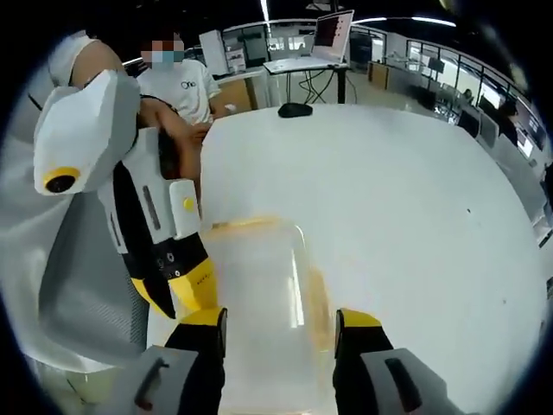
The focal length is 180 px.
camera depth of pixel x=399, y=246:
208 mm.
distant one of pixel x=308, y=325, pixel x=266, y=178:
Pixel x=266, y=178.
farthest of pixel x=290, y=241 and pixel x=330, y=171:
Pixel x=330, y=171.
